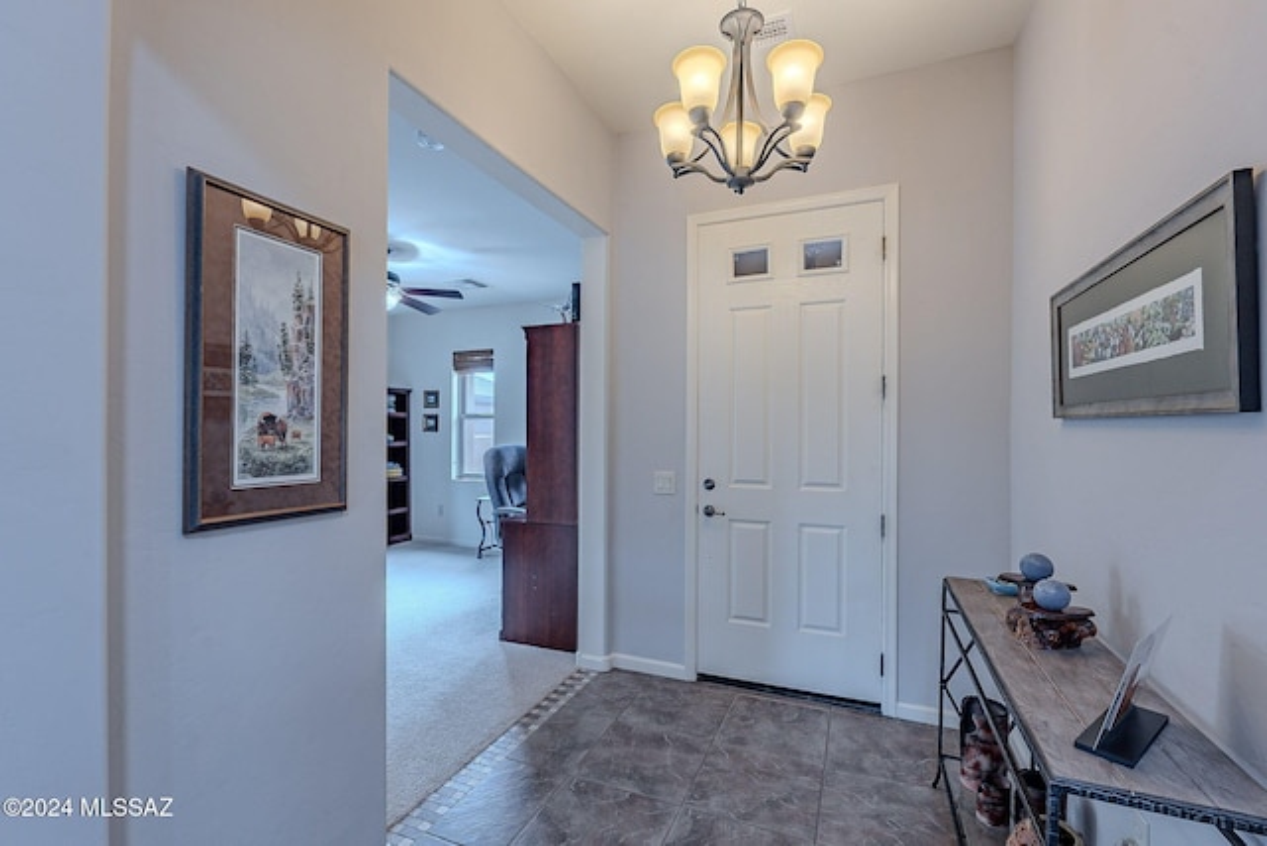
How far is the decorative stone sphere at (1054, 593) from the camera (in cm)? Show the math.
Endpoints: (1031, 594), (1072, 594)
Physical size: about 9.7 cm
Size in pixels = 1072 - 1031 = 41 px
Focal length: about 560 px
Depth = focal length * physical size / size in pixels = 560 * 9.7 / 41 = 132.5 cm
